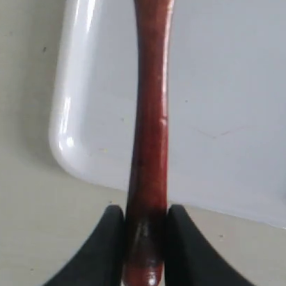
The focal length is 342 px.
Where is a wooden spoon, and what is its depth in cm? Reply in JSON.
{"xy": [150, 131], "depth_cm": 10.6}
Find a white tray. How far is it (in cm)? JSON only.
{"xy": [257, 97], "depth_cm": 21.2}
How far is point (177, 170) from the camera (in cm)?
23.0
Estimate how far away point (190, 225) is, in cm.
10.6
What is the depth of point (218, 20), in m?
0.20
